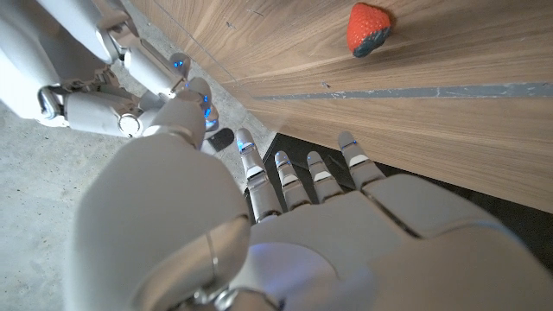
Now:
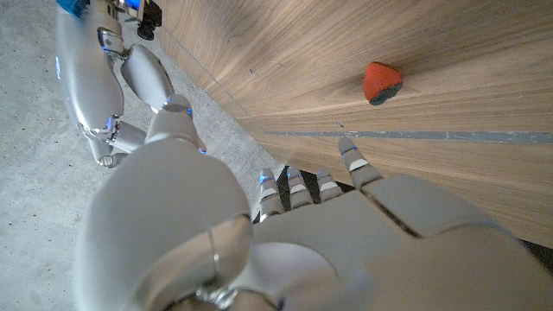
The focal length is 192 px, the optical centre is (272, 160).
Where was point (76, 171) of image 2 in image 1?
[54, 144]
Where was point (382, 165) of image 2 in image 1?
[369, 128]
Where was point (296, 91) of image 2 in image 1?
[278, 46]
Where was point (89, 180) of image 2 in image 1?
[70, 153]
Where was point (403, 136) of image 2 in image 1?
[392, 95]
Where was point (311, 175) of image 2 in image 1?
[300, 141]
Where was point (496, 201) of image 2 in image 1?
[482, 162]
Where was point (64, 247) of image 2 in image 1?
[56, 220]
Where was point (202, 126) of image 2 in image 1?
hidden
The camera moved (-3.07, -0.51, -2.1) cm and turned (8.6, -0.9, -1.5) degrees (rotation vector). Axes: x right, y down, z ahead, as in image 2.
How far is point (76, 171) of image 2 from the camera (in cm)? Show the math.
Match in image 1: (54, 144)
Lens distortion: small
Corrected for the turn = (54, 144) rotated by (-8.6, 0.9, 1.5) degrees = (62, 167)
Parallax in x = 62 - 76 = -14 px
Pixels from centre = 62 - 272 = -210 px
Depth = (focal length * move right - pixels from centre * move ahead) / parallax = (192 * (-3.07) - (-210) * (-2.1)) / (-14) = (-589.44 - 441) / (-14) = -1030.44 / (-14) = 73.6 cm
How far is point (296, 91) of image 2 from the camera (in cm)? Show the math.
Match in image 1: (278, 46)
Lens distortion: small, but non-square pixels can throw off triangulation
Estimated depth ~ 42.3 cm
